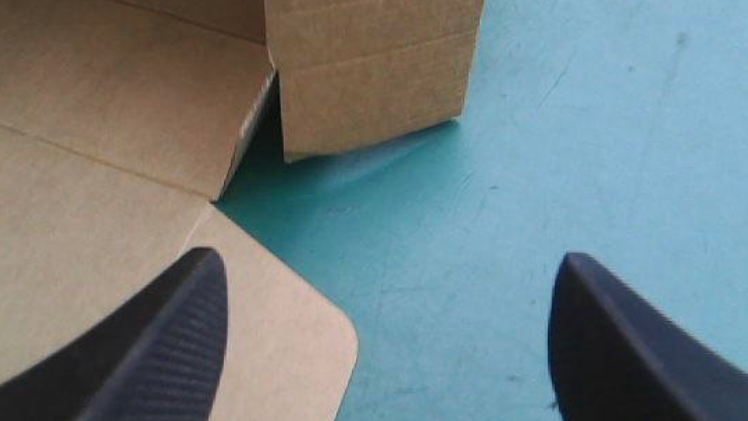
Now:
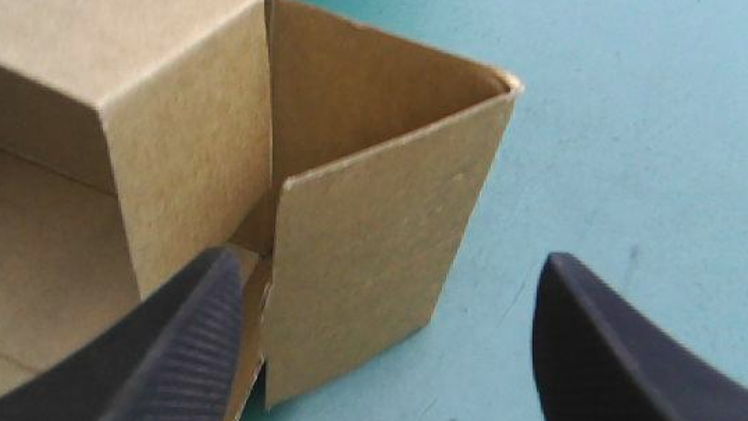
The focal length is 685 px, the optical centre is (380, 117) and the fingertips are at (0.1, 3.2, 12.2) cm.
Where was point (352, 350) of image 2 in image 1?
[372, 107]
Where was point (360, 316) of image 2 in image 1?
[377, 52]
